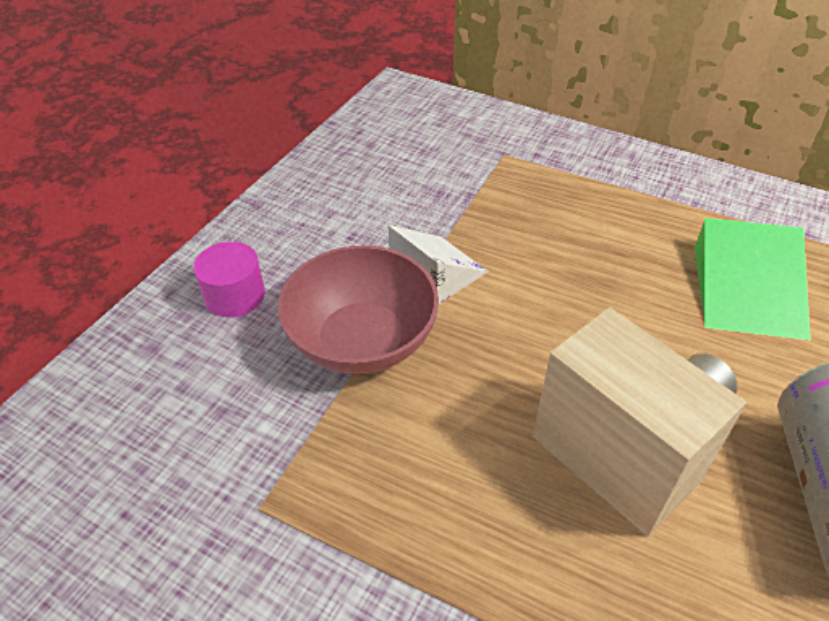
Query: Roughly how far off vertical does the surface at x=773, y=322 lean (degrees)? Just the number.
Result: 71
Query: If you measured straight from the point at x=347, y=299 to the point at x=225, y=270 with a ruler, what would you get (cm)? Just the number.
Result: 9
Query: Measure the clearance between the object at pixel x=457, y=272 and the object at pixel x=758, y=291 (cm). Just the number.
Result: 16
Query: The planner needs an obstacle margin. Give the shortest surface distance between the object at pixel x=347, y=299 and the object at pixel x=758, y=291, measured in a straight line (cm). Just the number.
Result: 20
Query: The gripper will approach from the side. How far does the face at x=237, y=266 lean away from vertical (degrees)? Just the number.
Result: 90
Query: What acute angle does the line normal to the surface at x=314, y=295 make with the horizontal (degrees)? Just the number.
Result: 37
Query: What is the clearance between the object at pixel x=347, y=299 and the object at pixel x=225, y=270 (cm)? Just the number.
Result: 3
